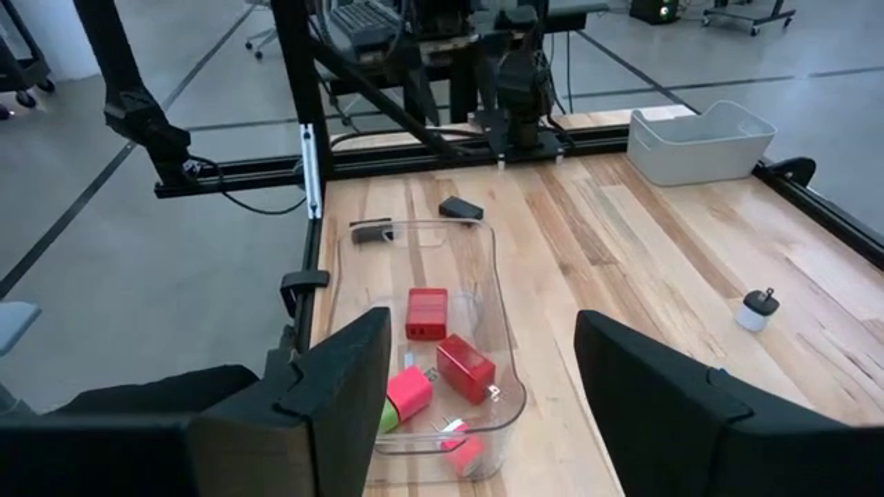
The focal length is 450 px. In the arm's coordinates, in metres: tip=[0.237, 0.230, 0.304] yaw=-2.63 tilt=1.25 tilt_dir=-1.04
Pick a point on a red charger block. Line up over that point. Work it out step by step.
Red charger block: pixel (428, 298)
Spot straight below the gripper: below the image
Error right in the image ≈ -0.044 m
Error up in the image ≈ 0.296 m
Image right, in the arm's axes = (cos(yaw), sin(yaw)) = (cos(-2.63), sin(-2.63)) = (-0.872, -0.490)
Image up, in the arm's axes = (-sin(yaw), cos(yaw)) = (0.490, -0.872)
Move = error right × image right + error up × image up = -0.044 × (-0.872, -0.490) + 0.296 × (0.490, -0.872) = (0.183, -0.237) m
Goal = tip + move = (0.237, 0.230) + (0.183, -0.237) = (0.420, -0.007) m
Length of the move = √(0.183² + (-0.237)²) = 0.299 m
Lined up before the move (within 0.02 m)? 0.299 ≥ 0.02, so no
